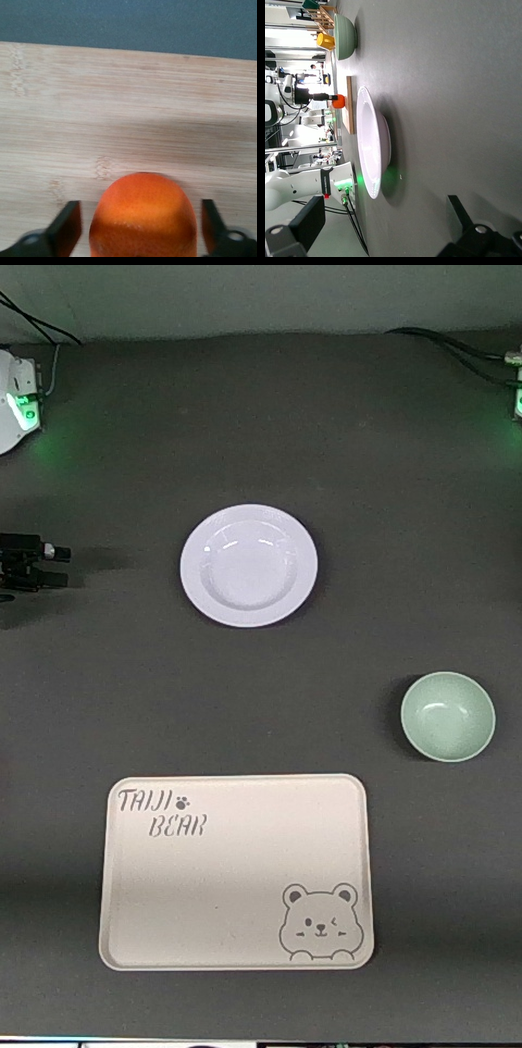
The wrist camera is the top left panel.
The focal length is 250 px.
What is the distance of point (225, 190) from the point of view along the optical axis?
0.18m

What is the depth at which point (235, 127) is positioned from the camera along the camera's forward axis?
6.43 inches

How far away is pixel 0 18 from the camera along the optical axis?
18.2 centimetres

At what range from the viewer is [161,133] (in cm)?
17.2

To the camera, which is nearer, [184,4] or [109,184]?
[184,4]

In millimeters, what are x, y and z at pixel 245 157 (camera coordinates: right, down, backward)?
(81, 20, -167)

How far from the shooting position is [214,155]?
17.0cm

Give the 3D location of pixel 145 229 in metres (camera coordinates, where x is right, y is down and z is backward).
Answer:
(0.009, 0.054, -0.135)

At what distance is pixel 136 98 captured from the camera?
170 mm

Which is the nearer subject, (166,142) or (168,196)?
(168,196)

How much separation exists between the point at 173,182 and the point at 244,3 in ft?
0.42

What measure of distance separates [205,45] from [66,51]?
92 mm

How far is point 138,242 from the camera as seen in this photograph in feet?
0.44

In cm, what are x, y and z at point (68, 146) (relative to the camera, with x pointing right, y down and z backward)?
(-4.2, 1.3, -18.6)

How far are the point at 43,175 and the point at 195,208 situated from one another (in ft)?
0.38

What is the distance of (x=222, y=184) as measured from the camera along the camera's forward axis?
17.5cm

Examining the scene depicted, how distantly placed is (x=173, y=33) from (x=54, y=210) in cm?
15.7

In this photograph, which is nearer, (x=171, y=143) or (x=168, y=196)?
(x=168, y=196)

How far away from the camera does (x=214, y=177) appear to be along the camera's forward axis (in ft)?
0.57

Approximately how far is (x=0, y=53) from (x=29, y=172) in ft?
0.28

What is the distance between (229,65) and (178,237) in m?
0.11
